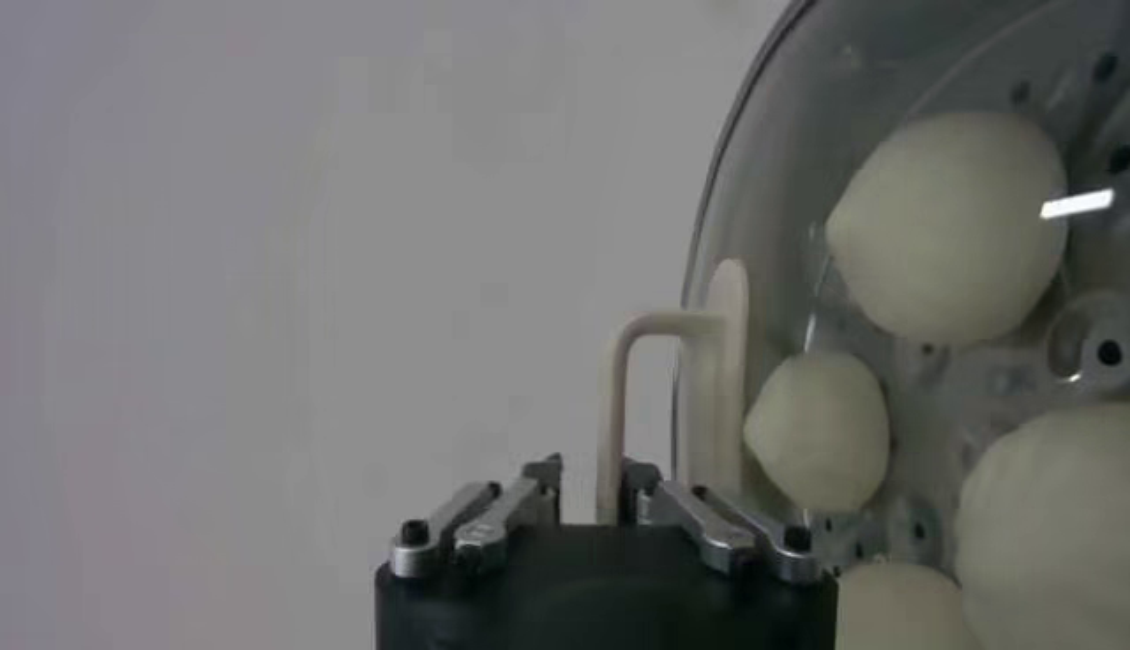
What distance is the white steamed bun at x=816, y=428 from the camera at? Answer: 256 mm
